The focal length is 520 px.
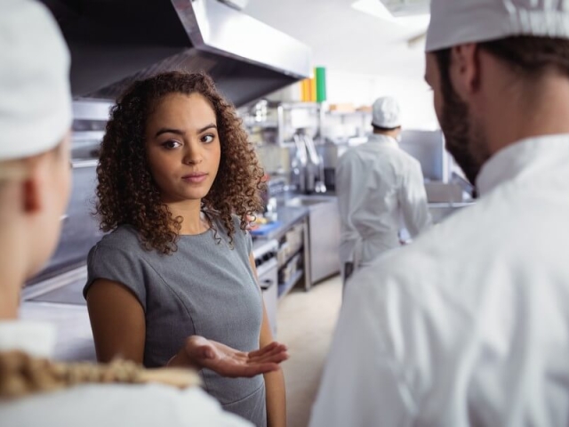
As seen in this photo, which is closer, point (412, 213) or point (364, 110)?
point (412, 213)

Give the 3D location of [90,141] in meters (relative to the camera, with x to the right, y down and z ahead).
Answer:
(-0.96, -0.36, 2.60)

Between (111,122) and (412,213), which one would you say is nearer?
(111,122)

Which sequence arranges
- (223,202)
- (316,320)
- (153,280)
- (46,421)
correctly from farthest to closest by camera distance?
(316,320) > (223,202) > (153,280) > (46,421)

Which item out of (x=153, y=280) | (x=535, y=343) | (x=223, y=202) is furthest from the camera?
(x=223, y=202)

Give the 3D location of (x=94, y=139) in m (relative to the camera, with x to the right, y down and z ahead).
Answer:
(-0.94, -0.37, 2.58)

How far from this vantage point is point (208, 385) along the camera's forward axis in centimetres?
125

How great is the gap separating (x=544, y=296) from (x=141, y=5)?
154cm

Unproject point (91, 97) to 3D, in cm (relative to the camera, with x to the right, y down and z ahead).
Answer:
(-87, -52, 237)

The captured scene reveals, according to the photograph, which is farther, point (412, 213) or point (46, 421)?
point (412, 213)

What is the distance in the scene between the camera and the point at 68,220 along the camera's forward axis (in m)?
2.56

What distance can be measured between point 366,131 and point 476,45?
702 centimetres

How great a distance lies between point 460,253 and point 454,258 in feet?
0.03

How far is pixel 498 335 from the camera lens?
0.66m

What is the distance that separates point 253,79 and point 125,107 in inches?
74.4

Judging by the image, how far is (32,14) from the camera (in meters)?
0.47

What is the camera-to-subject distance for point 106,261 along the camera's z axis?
116 cm

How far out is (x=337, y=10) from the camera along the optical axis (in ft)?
15.8

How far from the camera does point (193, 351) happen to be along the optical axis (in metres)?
1.01

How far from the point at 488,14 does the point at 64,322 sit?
69.1 inches

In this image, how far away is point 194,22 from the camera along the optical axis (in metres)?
1.84

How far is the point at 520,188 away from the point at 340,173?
3.04m

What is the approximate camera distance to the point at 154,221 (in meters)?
1.25
